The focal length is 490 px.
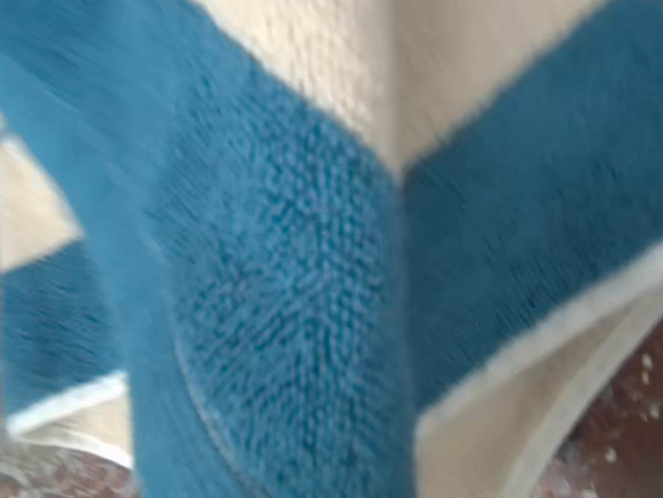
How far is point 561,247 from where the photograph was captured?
0.359ft

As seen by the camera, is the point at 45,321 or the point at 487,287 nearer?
the point at 487,287

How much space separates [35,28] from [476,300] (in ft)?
0.435

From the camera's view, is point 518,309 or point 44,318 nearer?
point 518,309

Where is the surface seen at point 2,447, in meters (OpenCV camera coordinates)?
(-0.140, 0.079, 0.209)

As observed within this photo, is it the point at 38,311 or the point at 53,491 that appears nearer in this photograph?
the point at 38,311

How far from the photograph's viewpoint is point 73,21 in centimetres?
13.0

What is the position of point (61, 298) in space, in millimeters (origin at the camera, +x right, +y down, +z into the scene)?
(-89, 15, 162)

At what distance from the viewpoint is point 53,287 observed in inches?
6.43

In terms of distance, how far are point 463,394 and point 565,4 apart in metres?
0.090

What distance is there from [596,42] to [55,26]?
13.6 cm

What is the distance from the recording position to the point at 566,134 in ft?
0.364

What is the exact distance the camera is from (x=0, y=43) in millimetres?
136

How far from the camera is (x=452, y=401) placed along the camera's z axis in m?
0.116

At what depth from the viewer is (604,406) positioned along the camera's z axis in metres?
0.125

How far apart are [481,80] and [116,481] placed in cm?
18.3

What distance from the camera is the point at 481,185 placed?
0.115 metres

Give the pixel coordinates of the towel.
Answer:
(278,268)
